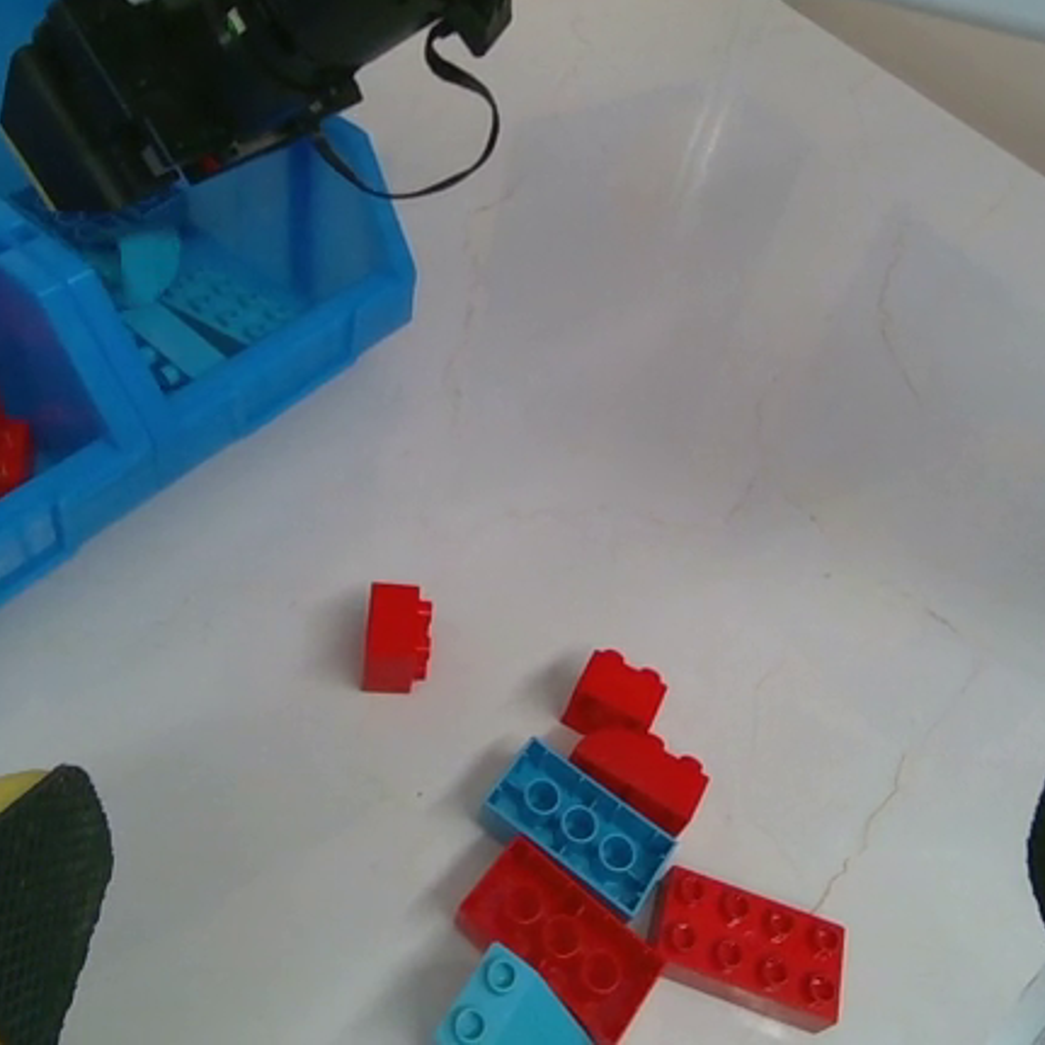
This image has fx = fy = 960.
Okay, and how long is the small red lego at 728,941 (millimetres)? Probably 65 millimetres.
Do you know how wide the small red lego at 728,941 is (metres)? Looks like 0.034 metres.
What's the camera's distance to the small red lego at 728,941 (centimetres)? I'd estimate 31.7 centimetres.
